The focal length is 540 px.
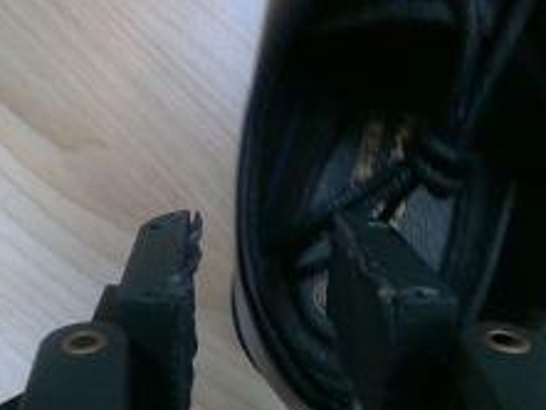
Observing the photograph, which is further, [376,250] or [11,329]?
[11,329]

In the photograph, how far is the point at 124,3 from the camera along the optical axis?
7.95 inches

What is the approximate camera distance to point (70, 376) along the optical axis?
0.203ft

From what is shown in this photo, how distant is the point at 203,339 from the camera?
0.200 metres

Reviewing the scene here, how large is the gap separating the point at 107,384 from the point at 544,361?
0.054m

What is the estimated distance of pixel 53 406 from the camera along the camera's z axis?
0.187 ft

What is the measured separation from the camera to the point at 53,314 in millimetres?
202

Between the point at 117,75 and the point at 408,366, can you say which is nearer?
the point at 408,366

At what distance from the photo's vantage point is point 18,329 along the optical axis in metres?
0.202

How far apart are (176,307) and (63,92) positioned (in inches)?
6.13

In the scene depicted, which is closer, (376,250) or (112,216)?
(376,250)

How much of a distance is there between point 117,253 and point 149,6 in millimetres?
94

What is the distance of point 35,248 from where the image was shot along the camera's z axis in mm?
202

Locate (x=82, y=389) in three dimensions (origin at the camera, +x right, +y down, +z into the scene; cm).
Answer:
(-2.2, 2.2, 6.0)

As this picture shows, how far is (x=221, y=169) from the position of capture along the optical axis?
0.200 metres

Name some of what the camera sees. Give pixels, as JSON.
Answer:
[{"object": "side wall", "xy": [260, 302]}]

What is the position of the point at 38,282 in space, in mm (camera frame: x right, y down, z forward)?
(-92, 31, 202)

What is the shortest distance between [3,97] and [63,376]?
6.87 inches
